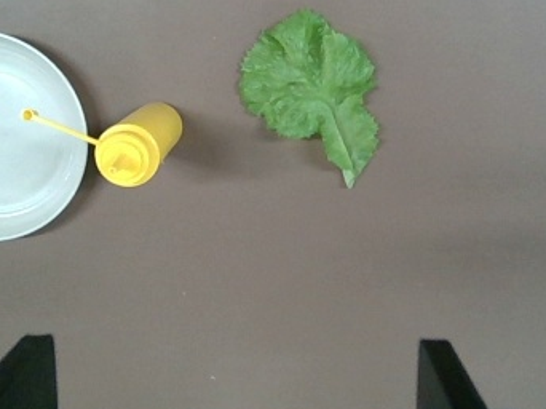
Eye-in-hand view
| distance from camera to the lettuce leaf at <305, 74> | 56.9 centimetres |
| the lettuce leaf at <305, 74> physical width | 14.0 centimetres |
